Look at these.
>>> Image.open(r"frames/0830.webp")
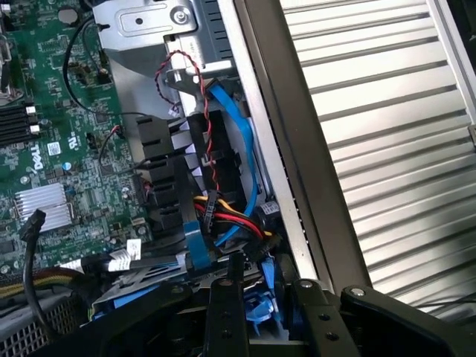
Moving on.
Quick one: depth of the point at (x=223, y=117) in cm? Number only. 25.8
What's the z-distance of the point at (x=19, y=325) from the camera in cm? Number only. 19.6
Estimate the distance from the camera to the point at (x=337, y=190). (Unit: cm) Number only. 19.1
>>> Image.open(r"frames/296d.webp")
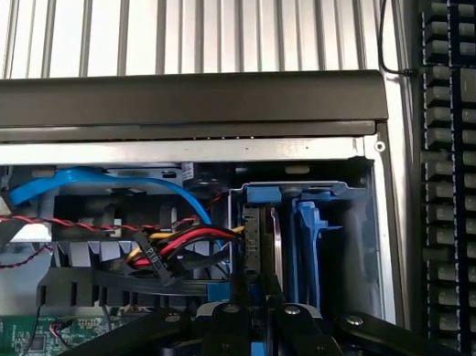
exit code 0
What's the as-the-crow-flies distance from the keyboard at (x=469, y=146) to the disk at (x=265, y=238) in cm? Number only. 23.5
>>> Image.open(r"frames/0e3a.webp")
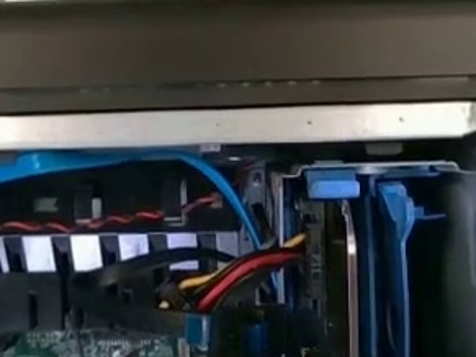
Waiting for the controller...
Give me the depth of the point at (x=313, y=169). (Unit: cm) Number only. 21.6
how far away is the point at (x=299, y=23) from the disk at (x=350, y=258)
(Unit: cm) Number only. 8.1
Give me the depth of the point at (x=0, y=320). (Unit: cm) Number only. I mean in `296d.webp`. 30.0
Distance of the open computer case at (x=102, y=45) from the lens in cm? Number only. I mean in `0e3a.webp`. 19.7
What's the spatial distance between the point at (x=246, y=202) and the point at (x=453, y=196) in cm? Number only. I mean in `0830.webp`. 34.4
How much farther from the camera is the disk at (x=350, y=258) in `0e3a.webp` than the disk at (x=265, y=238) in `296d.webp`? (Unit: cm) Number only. 4.2
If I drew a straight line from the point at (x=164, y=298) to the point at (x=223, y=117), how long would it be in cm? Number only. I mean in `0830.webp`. 18.8
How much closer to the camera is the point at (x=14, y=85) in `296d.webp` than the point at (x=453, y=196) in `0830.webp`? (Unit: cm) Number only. 23.6
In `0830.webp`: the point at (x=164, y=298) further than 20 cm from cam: nope
